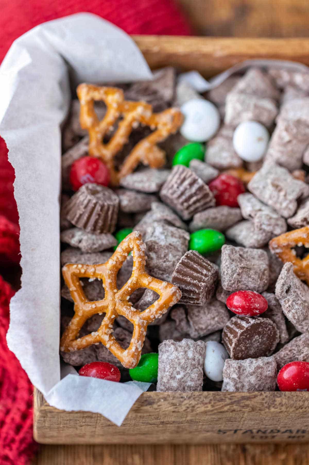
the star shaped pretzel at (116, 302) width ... 4 cm
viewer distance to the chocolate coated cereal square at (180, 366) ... 22 cm
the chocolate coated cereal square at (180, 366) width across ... 2 cm
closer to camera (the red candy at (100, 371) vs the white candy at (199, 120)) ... the red candy
